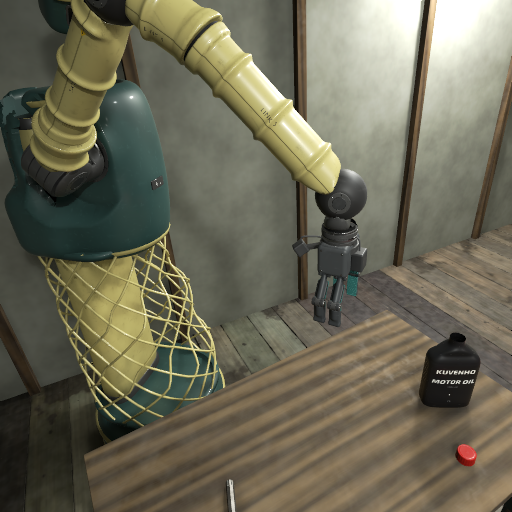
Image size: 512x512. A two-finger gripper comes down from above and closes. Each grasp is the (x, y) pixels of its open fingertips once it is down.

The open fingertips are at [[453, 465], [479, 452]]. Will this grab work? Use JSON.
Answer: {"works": true}

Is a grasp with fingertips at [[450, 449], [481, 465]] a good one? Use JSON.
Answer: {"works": true}

